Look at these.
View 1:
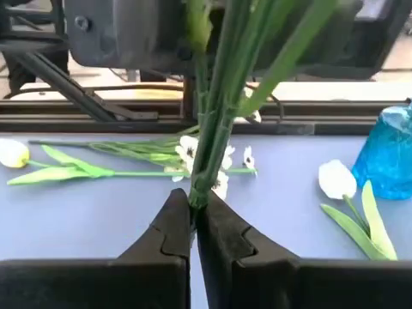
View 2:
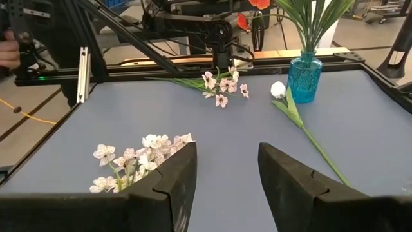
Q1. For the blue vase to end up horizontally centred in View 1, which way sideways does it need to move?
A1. left

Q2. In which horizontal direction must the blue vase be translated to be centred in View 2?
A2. left

